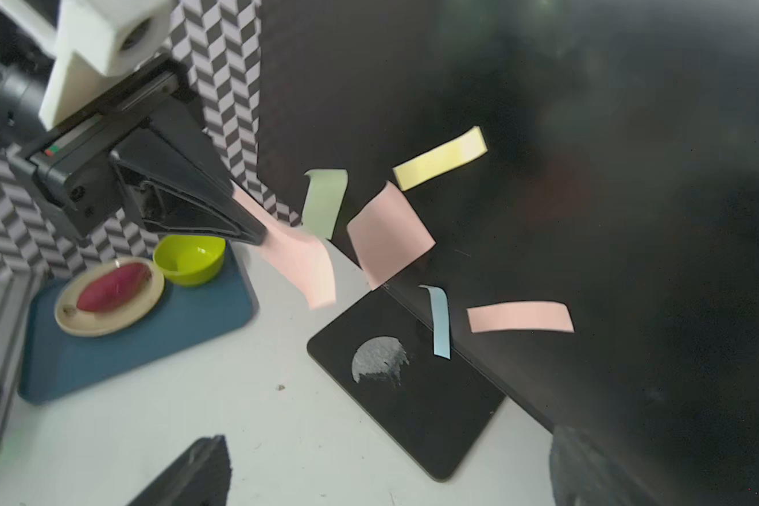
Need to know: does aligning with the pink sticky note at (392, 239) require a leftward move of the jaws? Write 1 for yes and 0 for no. 0
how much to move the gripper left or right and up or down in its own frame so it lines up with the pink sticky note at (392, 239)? Right 2.9 centimeters and down 8.4 centimeters.
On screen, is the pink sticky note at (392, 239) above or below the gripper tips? Above.
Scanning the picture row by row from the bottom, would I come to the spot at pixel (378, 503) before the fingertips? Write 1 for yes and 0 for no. 1.
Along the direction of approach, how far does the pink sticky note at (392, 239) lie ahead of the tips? 25.8 centimeters.
